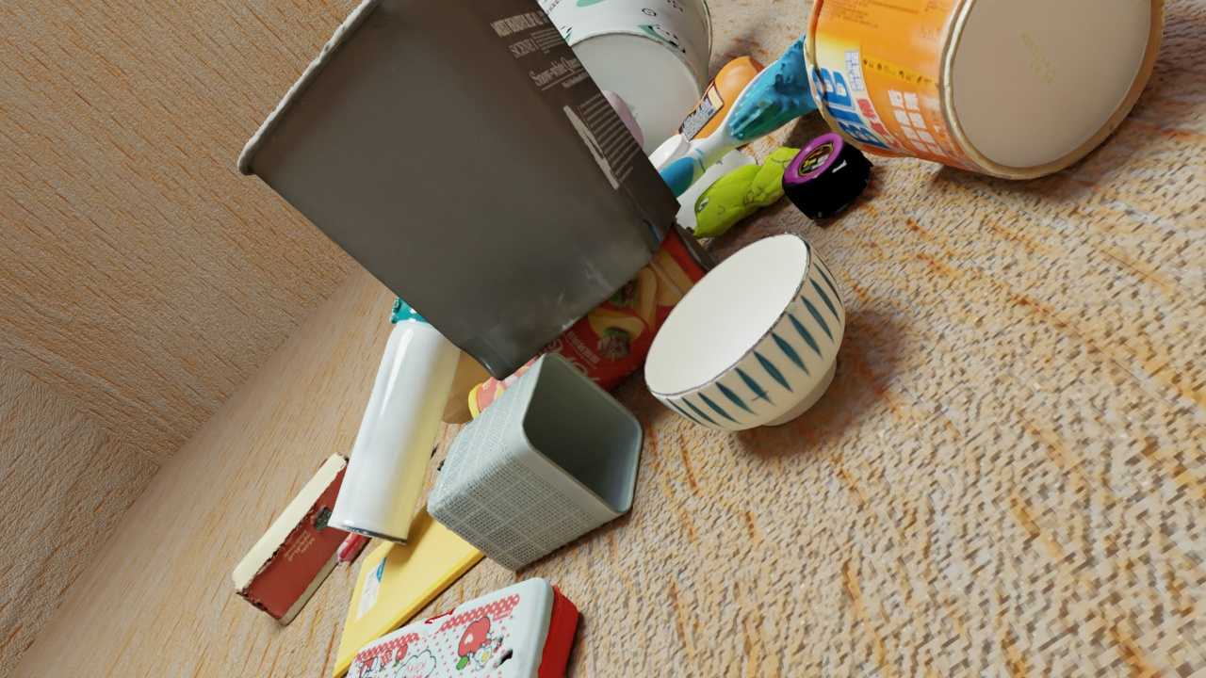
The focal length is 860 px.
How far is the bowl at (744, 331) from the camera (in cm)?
47.7
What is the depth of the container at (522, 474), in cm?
56.6
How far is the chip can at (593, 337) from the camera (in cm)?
65.4
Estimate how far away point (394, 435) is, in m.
0.716
